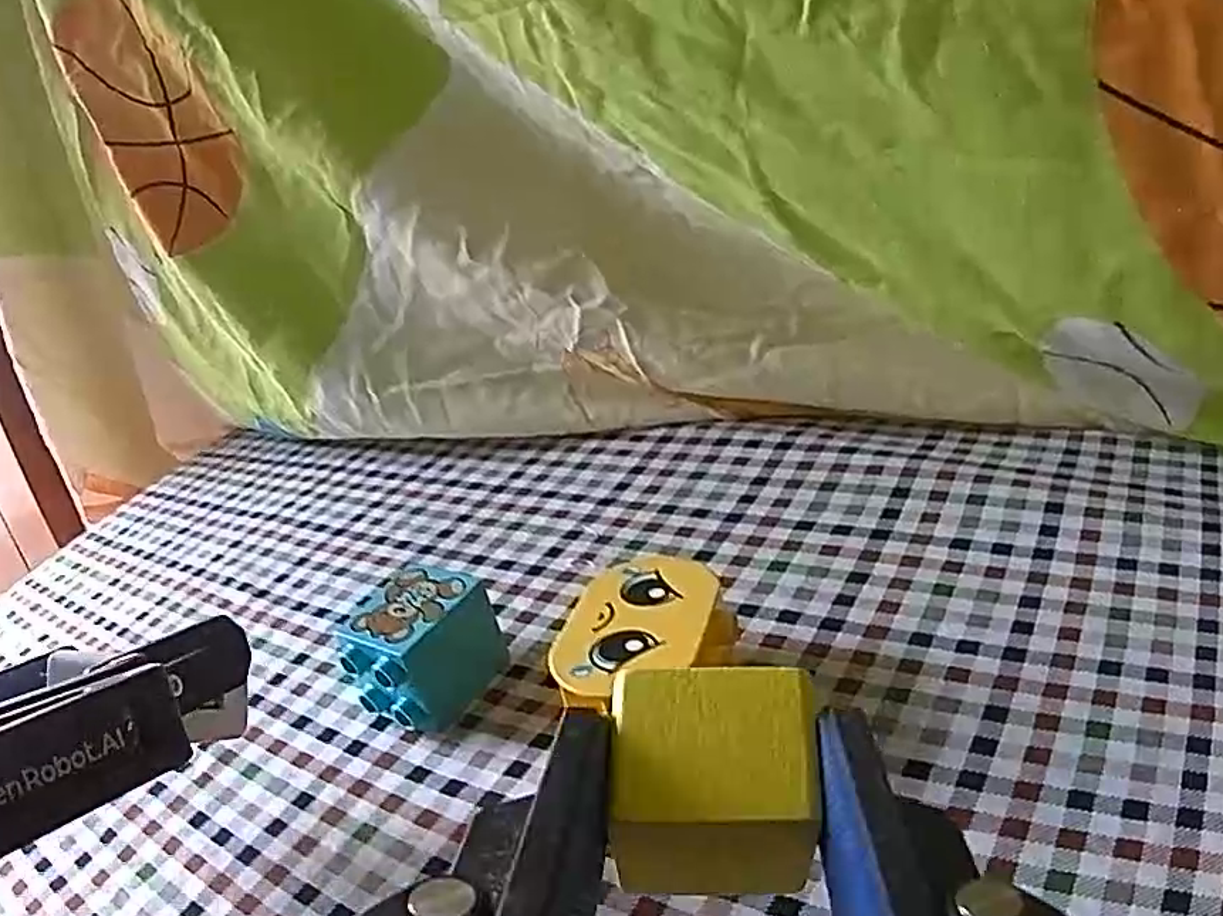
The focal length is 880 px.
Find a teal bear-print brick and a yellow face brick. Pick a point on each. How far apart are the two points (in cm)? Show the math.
Teal bear-print brick: at (421, 646), depth: about 23.8 cm
Yellow face brick: at (641, 618), depth: about 22.6 cm
Offset in the image plane: about 6.5 cm
Depth offset = 23.8 - 22.6 = 1.2 cm
Straight-line distance = sqrt(offset in the image plane^2 + depth offset^2) = sqrt(6.5^2 + 1.2^2) = 6.6 cm
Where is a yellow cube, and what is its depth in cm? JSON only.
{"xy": [715, 795], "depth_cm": 10.9}
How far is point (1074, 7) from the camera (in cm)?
21.1
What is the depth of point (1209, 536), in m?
0.258
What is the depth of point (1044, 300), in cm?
27.4
